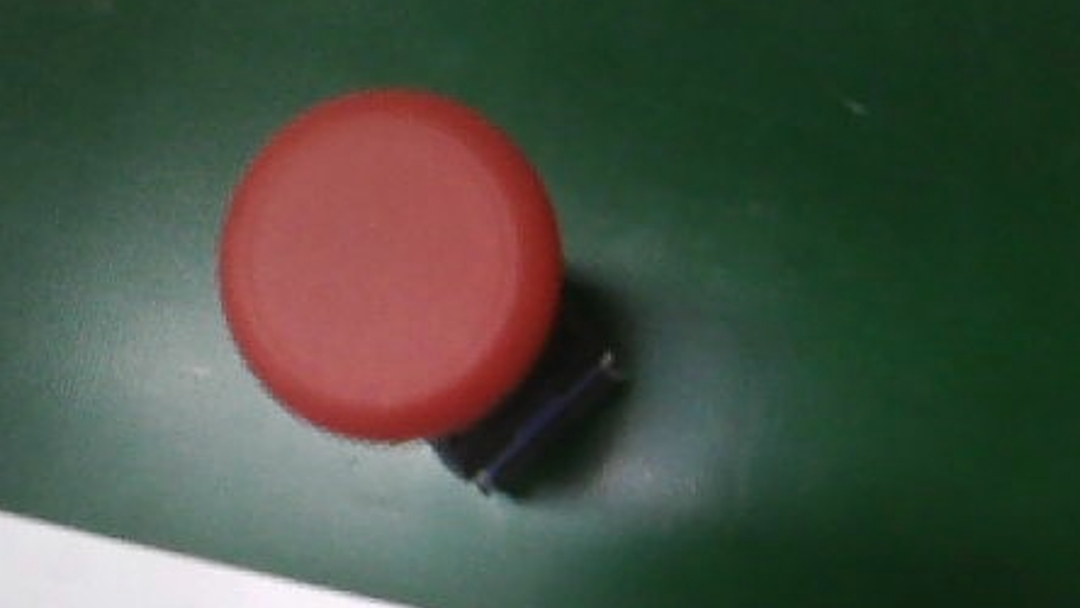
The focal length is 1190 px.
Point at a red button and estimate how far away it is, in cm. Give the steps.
Pixel: (392, 246)
Opposite edges: (390, 91), (390, 438)
Size in pixels = 438 − 91 = 347 px
Physical size ≈ 3.4 cm
Depth = focal length × physical size ÷ size in pixels = 1190 × 3.4 ÷ 347 = 11.7 cm
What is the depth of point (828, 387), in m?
0.200
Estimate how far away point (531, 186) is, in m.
0.116
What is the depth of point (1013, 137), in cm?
20.0
